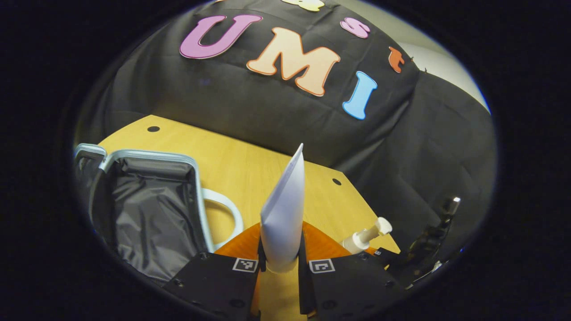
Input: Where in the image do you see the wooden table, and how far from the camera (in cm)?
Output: 250,165, 44.7 cm
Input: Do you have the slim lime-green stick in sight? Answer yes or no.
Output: No
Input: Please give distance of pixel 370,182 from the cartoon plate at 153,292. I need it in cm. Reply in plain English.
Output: I don't see any cartoon plate in this image.
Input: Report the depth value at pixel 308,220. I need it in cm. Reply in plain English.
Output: 33.3 cm from the camera.
